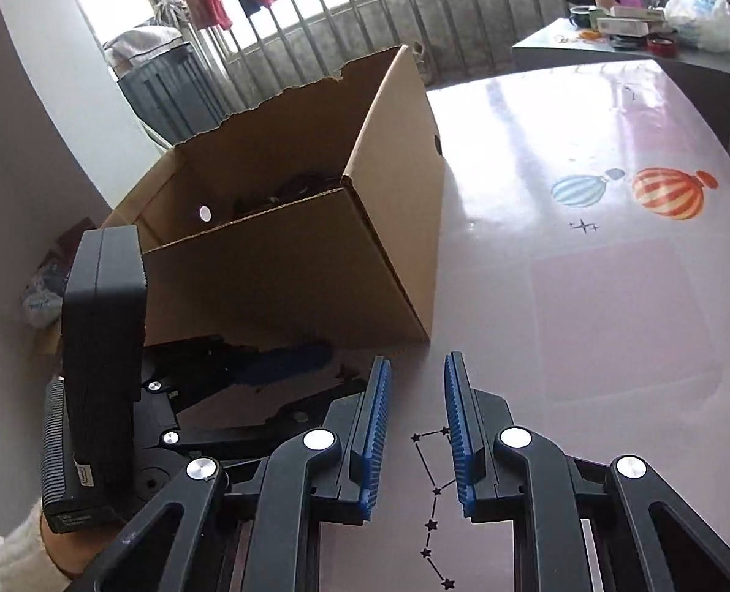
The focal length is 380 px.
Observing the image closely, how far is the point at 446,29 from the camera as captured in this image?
1.494 m

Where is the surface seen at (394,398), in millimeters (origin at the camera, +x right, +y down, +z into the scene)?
(16, 58, 206)

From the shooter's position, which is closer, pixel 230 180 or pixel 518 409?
pixel 518 409

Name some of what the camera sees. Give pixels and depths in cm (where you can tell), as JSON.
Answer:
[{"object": "box", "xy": [296, 241], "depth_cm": 16.6}, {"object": "cluttered side table", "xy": [558, 54], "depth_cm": 64.3}, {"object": "white sleeve", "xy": [8, 565]}, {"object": "star drawing", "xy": [436, 491], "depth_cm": 16.5}]

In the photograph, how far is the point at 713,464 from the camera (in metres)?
0.105

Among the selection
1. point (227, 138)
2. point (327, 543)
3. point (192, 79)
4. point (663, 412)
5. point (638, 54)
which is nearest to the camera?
point (663, 412)

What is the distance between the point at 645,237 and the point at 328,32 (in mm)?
2019

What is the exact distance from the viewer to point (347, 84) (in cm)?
29.2

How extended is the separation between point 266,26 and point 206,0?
2.283 ft

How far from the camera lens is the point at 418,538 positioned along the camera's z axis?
152 millimetres

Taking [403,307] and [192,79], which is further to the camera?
[192,79]

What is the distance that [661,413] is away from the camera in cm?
13.5

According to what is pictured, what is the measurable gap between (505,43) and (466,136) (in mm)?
1655

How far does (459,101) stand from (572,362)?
1.200 ft

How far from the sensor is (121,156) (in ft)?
3.138

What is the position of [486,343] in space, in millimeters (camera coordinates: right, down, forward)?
(69, 28, 205)

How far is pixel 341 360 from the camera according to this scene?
0.231m

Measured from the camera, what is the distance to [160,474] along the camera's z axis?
11.6 centimetres
